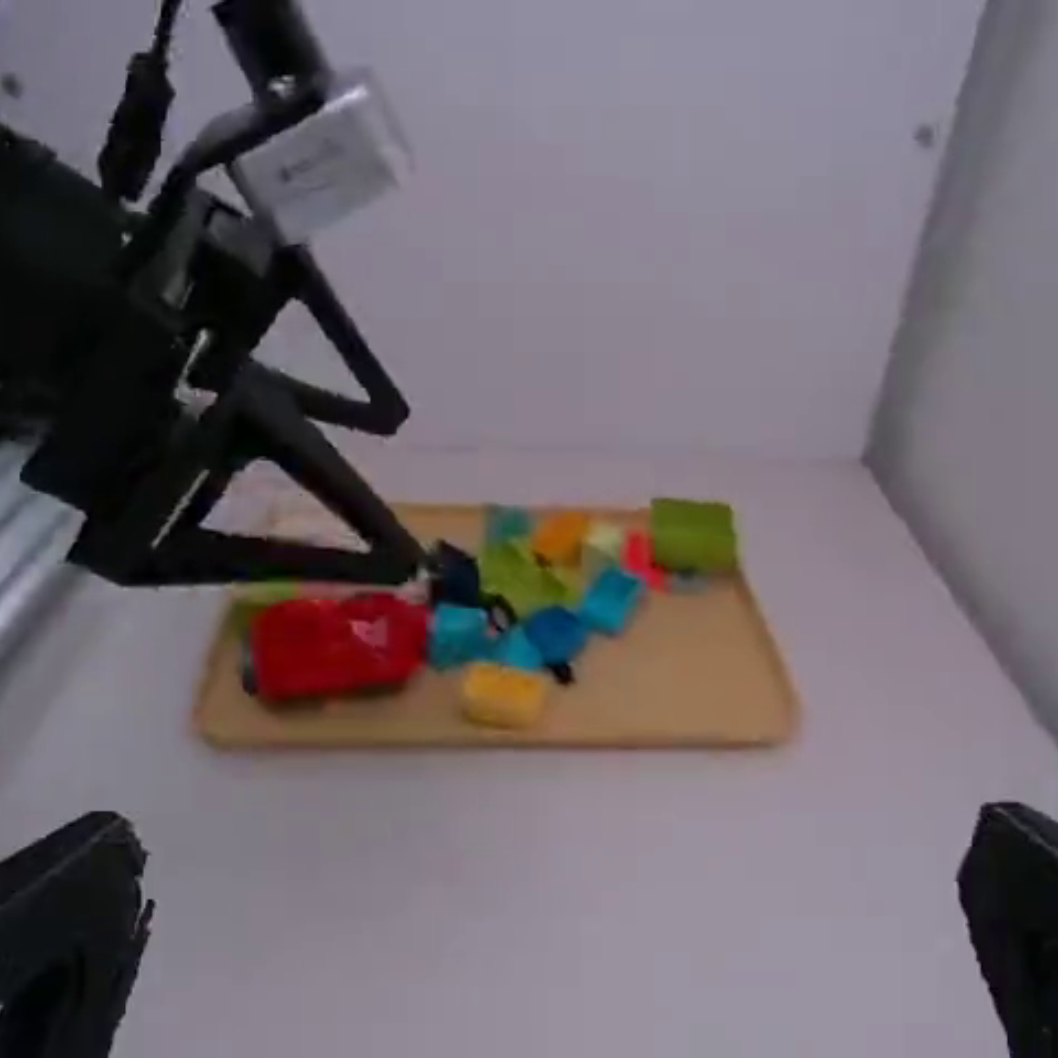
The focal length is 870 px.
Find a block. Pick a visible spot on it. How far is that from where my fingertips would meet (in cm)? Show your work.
Where the fingertips would meet: pixel (557, 856), depth ≈ 9.5 cm
Block: pixel (501, 695), depth ≈ 52.3 cm
Ahead = object depth - fingertip depth = 52.3 - 9.5 = 42.8 cm
Right of the fingertips ≈ -3.1 cm
Down from the fingertips ≈ 5.9 cm
Total distance = √(ahead² + right² + down²) = √(42.8² + (-3.1)² + 5.9²) = 43.3 cm
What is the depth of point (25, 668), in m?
0.551
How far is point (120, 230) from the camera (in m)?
0.231
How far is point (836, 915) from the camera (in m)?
0.438
